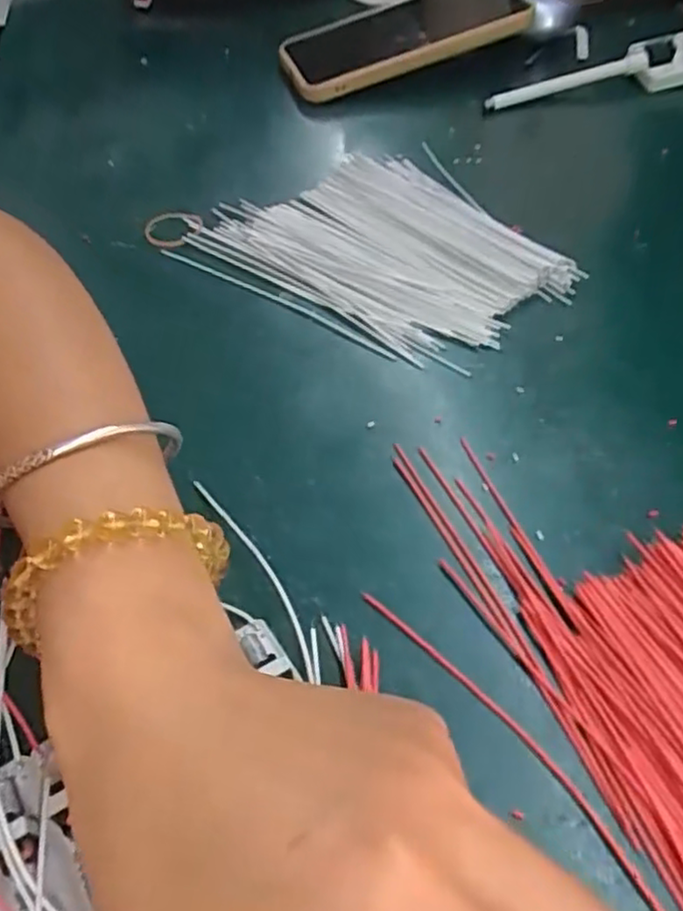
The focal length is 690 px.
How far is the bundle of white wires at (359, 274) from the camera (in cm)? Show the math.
Edges: (183, 237), (584, 277)
Real size: about 20.5 cm
Size in pixels = sqrt((584 - 183)^2 + (277 - 237)^2) = 403 px
Depth = focal length * real size / size in pixels = 690 * 20.5 / 403 = 35.1 cm
